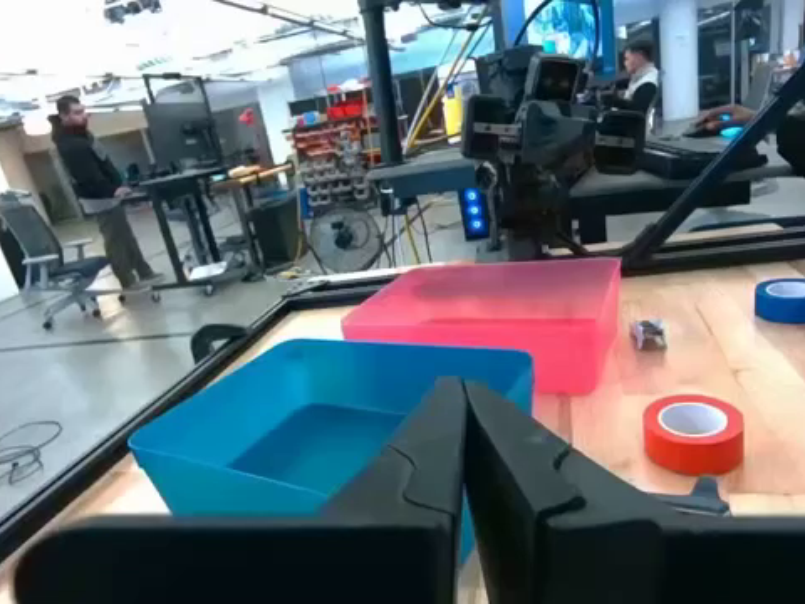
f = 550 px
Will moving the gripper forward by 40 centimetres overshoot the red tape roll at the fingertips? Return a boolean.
true
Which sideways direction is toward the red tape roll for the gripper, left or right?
right
